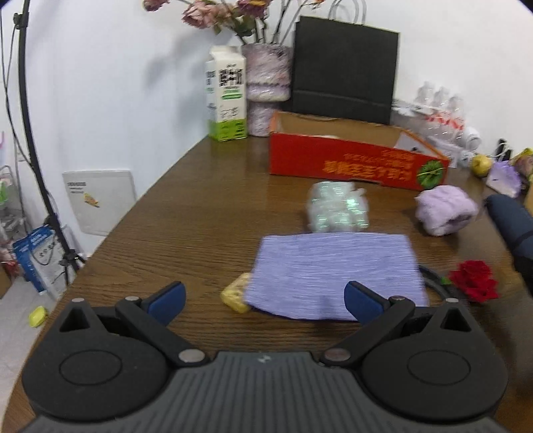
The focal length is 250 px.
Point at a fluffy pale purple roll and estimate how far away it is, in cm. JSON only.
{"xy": [446, 209], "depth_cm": 24.4}
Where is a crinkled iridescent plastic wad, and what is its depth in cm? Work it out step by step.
Location: (336, 208)
Edge pixels: (336, 181), (338, 232)
Span in pixels = √((338 − 336)² + (232 − 181)²) = 51 px
True span ≈ 5.0 cm
Depth = focal length × true span / span in pixels = 250 × 5.0 / 51 = 24.5 cm
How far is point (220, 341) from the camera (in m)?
0.160
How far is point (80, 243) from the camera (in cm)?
104.6
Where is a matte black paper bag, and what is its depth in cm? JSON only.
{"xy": [343, 69], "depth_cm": 48.9}
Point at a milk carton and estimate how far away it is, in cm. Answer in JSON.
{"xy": [226, 97], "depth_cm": 50.7}
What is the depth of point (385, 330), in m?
0.070
